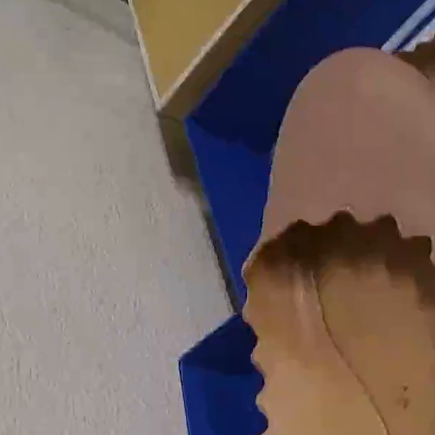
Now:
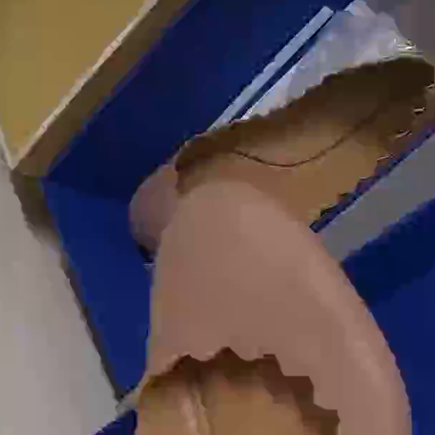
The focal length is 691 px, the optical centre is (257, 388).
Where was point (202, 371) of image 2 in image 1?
[318, 246]
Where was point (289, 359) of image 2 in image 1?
[407, 219]
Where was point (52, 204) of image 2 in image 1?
[195, 149]
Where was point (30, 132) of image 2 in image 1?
[178, 72]
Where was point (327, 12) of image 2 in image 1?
out of view
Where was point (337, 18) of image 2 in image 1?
out of view
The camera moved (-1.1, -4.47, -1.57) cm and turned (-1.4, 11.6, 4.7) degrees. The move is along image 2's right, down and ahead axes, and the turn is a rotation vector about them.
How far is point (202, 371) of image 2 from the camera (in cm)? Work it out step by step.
Same point in image 1: (318, 246)
Lens distortion: small
Without the rotation = (318, 246) rotated by (1.4, -11.6, -4.7) degrees = (165, 229)
Parallax in y = 229 - 371 = -142 px
Pixels from centre = 229 - 388 = -159 px
Depth = (focal length * move down - pixels from centre * move ahead) / parallax = (691 * (-4.47) - (-159) * (-1.57)) / (-142) = (-3088.77 - 249.63) / (-142) = -3338.4 / (-142) = 23.5 cm
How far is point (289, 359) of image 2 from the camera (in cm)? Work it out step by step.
Same point in image 1: (407, 219)
Lens distortion: small
Without the rotation = (407, 219) rotated by (1.4, -11.6, -4.7) degrees = (251, 199)
Parallax in y = 199 - 359 = -160 px
Pixels from centre = 199 - 388 = -189 px
Depth = (focal length * move down - pixels from centre * move ahead) / parallax = (691 * (-4.47) - (-189) * (-1.57)) / (-160) = (-3088.77 - 296.73) / (-160) = -3385.5 / (-160) = 21.2 cm
